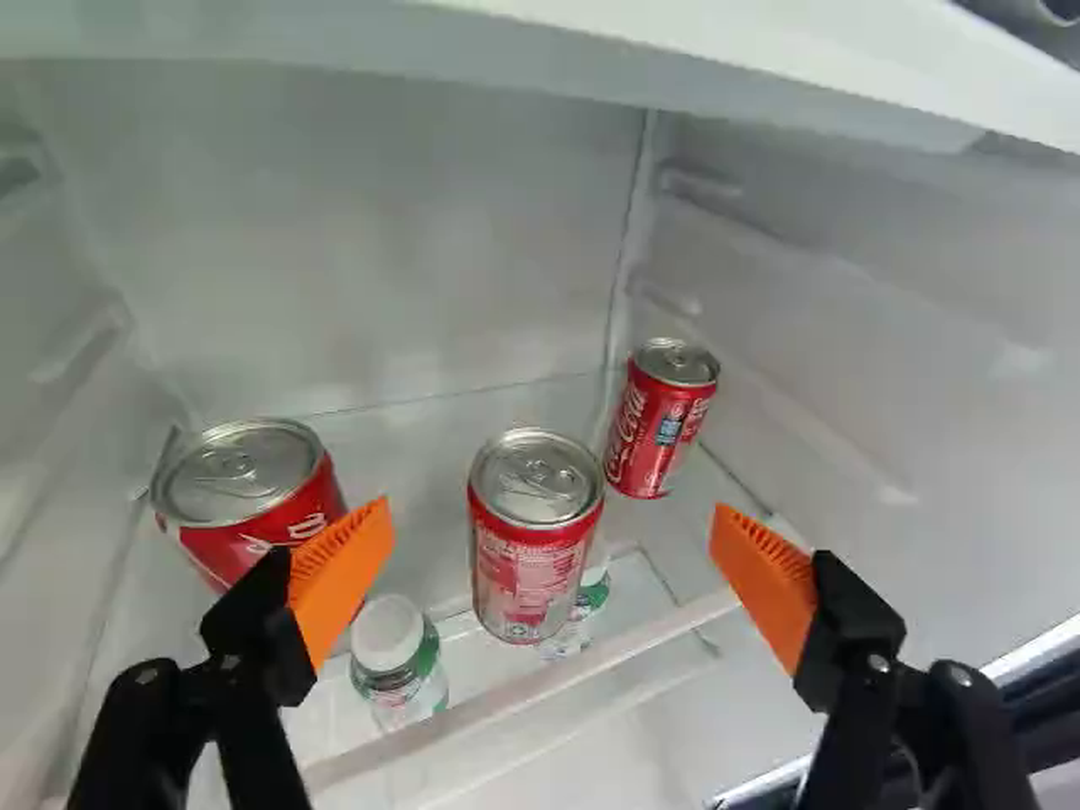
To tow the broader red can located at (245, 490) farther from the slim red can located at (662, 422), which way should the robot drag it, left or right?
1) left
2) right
1

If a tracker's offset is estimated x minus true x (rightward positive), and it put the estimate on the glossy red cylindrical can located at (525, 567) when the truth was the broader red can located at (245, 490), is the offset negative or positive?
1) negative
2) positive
2

